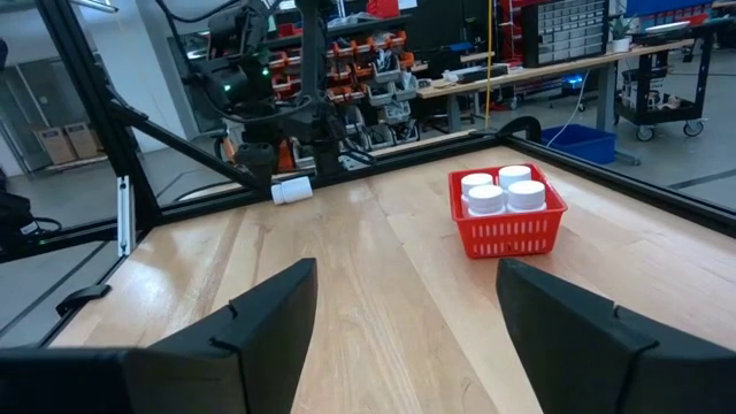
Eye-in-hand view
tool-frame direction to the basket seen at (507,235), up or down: Down.
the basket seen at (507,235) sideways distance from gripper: 13.6 centimetres to the right.
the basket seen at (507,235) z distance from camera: 39.3 centimetres.
